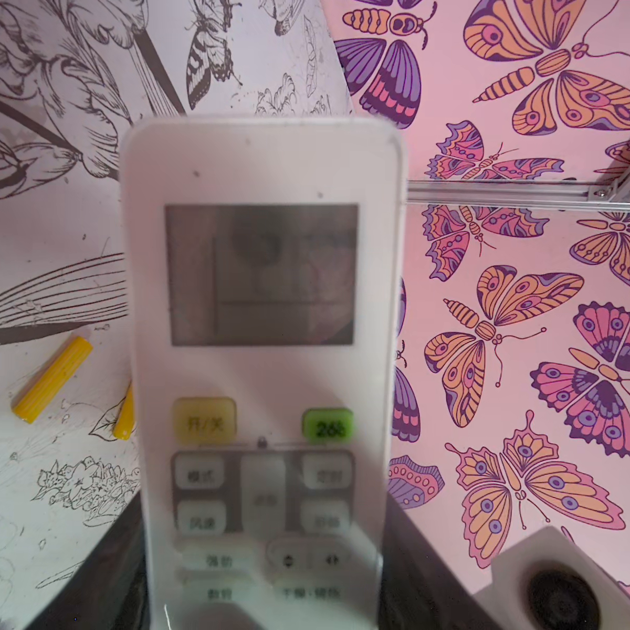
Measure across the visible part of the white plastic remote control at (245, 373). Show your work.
Real size ≈ 4.8 cm
Edge pixels: (133, 373), (391, 373)
Size in pixels = 391 − 133 = 258 px
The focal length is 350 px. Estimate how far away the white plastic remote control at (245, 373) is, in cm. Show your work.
Depth = focal length × real size ÷ size in pixels = 350 × 4.8 ÷ 258 = 6.5 cm
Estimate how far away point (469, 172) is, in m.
0.697
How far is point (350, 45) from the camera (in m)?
0.468
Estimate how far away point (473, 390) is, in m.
0.681
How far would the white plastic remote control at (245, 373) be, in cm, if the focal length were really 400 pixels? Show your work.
Depth = focal length × real size ÷ size in pixels = 400 × 4.8 ÷ 258 = 7.4 cm
